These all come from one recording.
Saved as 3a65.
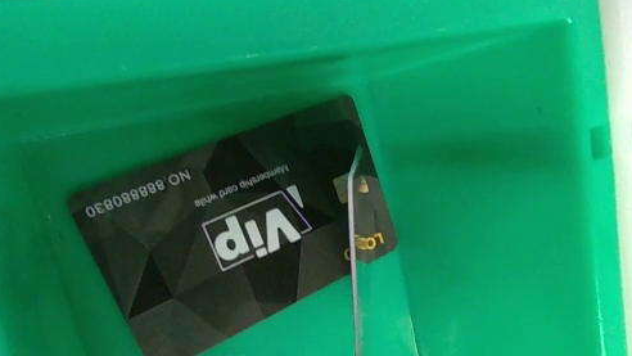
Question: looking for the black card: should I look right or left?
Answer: Left.

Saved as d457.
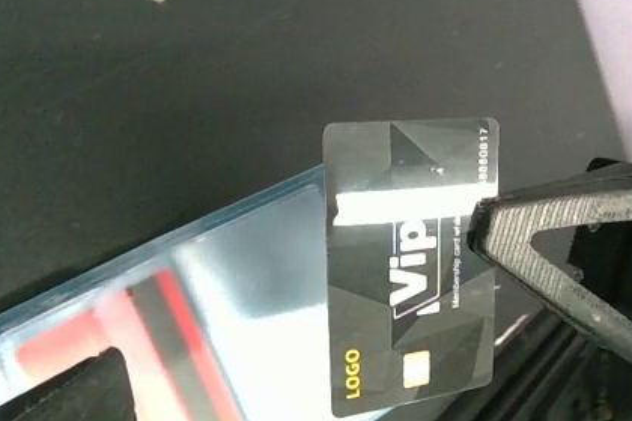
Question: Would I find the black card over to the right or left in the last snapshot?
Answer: Right.

